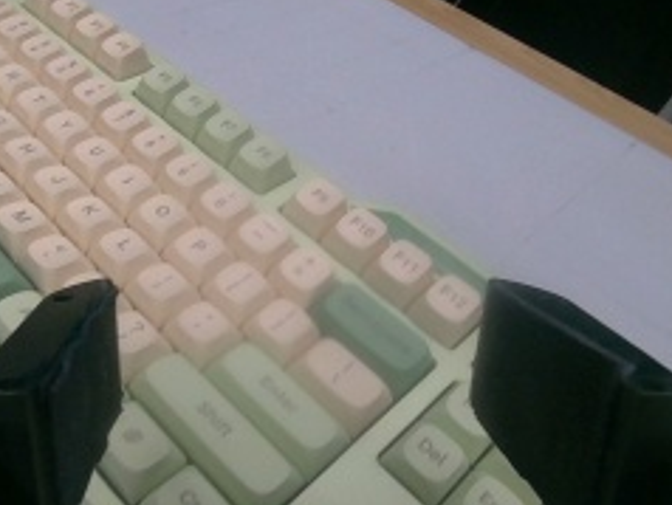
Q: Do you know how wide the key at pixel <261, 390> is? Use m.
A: 0.015 m
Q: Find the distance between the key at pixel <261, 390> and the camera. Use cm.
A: 16.5 cm
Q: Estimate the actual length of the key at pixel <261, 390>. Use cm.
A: 4.0 cm
